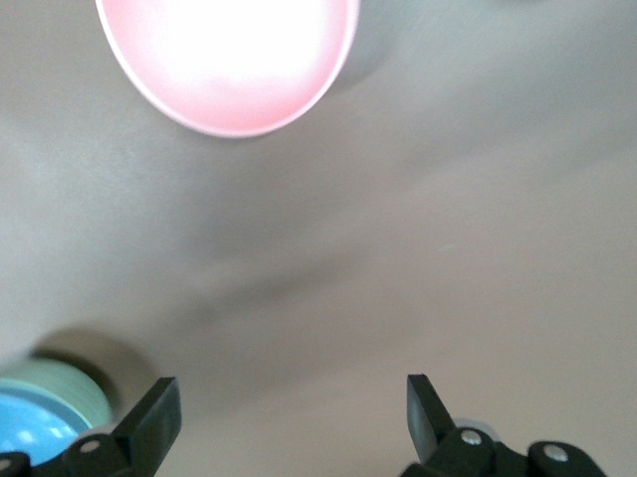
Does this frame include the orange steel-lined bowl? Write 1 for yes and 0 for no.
0
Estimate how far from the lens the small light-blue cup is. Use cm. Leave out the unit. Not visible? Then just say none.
31.4
